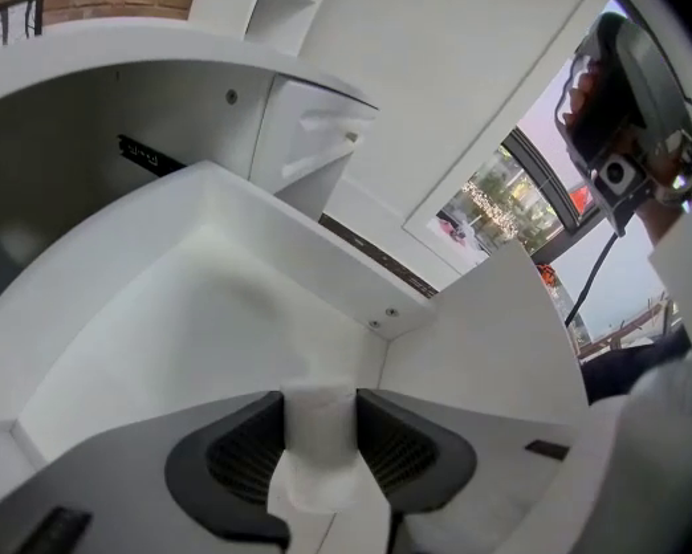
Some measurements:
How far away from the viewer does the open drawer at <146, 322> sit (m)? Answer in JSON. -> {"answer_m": 0.117}
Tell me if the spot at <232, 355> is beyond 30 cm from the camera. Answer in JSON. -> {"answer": false}
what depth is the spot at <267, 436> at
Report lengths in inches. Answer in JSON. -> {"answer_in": 3.0}
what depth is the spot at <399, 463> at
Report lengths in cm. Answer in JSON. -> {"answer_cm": 6.3}
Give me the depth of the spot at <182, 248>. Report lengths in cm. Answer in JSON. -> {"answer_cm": 16.7}
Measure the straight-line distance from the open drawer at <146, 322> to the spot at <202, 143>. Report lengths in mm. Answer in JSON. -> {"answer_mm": 182}
